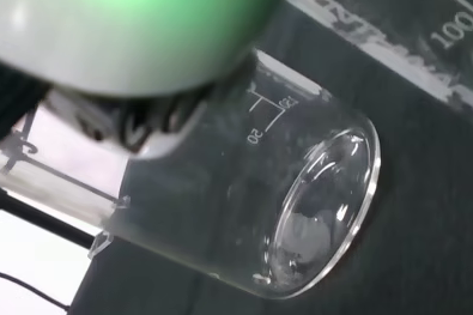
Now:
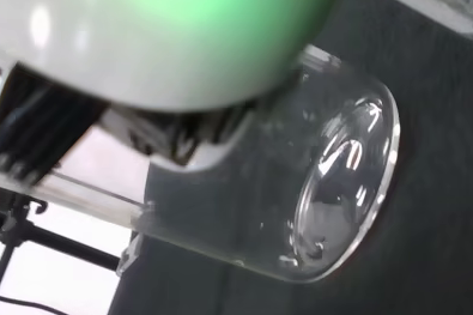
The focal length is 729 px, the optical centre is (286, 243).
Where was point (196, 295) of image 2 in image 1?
[168, 291]
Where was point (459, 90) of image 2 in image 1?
[438, 138]
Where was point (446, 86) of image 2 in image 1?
[426, 132]
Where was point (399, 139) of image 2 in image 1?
[379, 172]
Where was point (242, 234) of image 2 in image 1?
[220, 246]
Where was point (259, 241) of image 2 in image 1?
[235, 254]
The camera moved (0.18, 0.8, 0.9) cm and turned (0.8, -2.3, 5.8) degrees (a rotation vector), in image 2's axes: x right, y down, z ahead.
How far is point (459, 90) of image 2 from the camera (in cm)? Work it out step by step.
In image 1: (438, 138)
Lens distortion: small
Corrected for the turn = (438, 138) rotated by (-0.8, 2.3, -5.8) degrees = (457, 131)
Parallax in y = 131 - 90 = 41 px
Pixels from centre = 131 - 243 = -112 px
Depth = (focal length · move down - pixels from centre · move ahead) / parallax = (729 · 0.8 - (-112) · 0.9) / 41 = (583.2 - (-100.8)) / 41 = 684 / 41 = 16.7 cm
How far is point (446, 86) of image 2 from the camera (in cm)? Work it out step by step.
In image 1: (426, 132)
Lens distortion: small
Corrected for the turn = (426, 132) rotated by (-0.8, 2.3, -5.8) degrees = (445, 126)
Parallax in y = 126 - 86 = 40 px
Pixels from centre = 126 - 243 = -117 px
Depth = (focal length · move down - pixels from centre · move ahead) / parallax = (729 · 0.8 - (-117) · 0.9) / 40 = (583.2 - (-105.3)) / 40 = 688.5 / 40 = 17.2 cm
